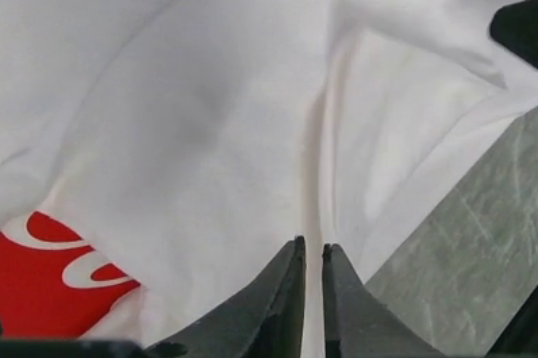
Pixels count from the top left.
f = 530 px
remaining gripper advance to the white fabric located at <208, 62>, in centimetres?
8.7 cm

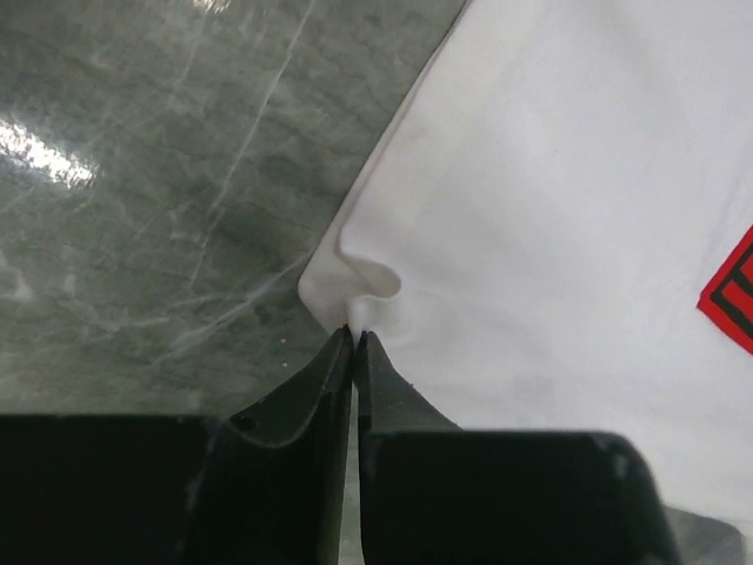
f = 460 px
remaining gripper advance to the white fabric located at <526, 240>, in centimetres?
6.1 cm

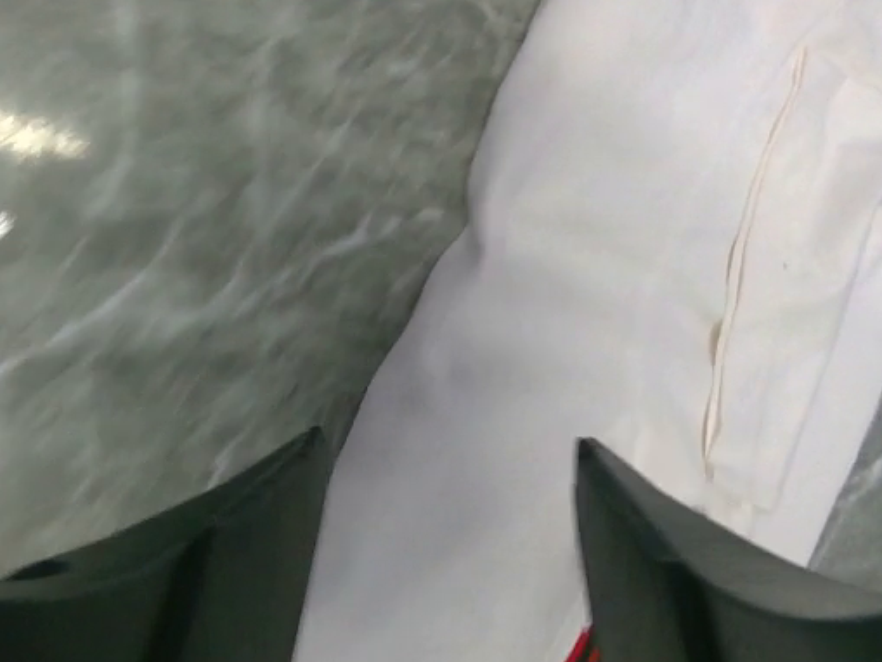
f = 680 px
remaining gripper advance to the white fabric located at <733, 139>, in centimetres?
16.5 cm

